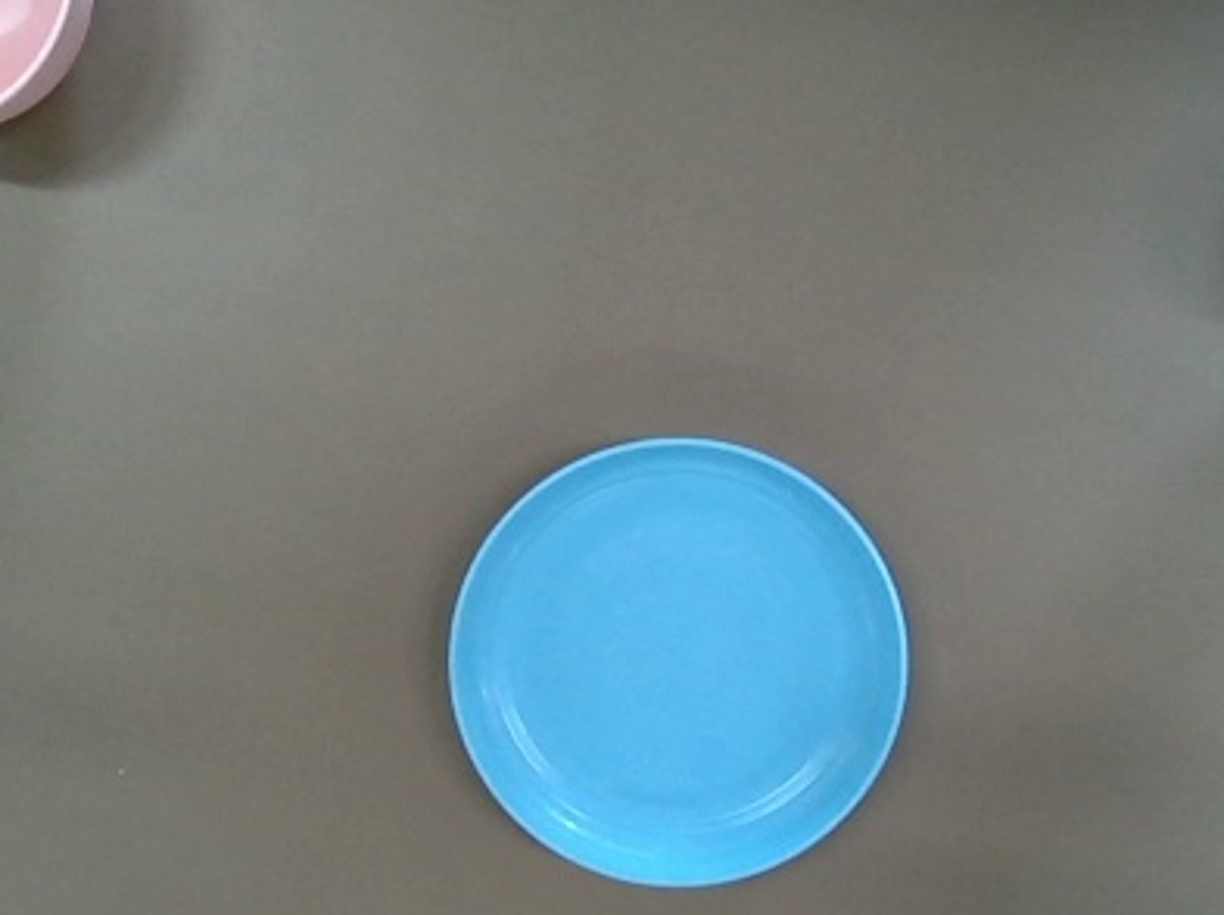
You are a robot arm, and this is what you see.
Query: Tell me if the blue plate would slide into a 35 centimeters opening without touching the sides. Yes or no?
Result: Yes.
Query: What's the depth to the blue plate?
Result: Approximately 54.0 centimeters.
